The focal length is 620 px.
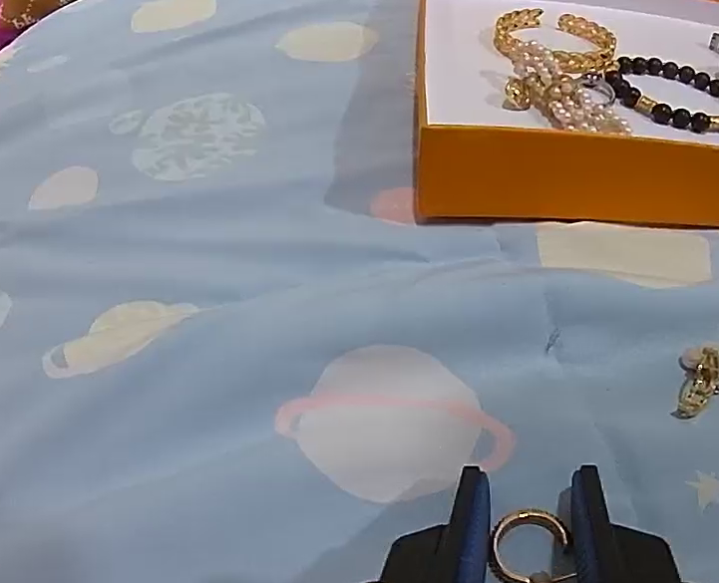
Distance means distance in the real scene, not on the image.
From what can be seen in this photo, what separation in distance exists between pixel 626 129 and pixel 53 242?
0.206m

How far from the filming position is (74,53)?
29.8 centimetres

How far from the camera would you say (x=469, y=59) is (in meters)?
0.257

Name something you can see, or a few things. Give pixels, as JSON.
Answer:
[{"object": "gold hoop earring", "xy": [498, 554]}]

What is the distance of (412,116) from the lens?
8.88 inches

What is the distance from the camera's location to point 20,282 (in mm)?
178

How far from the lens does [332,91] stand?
0.791 feet

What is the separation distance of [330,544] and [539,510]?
0.044 m

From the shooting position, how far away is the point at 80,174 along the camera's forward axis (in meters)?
0.214

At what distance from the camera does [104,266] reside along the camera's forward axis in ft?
0.590

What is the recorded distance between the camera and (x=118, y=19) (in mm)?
327

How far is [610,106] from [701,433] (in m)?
0.153

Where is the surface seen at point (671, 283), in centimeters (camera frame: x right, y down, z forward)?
(8.8, -0.3, 15.9)

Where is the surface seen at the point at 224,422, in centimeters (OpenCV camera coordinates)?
(-3.3, 3.0, 14.1)

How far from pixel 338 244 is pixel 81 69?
0.202 meters

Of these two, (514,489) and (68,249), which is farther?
(68,249)

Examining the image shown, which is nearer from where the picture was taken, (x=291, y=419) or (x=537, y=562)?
(x=537, y=562)
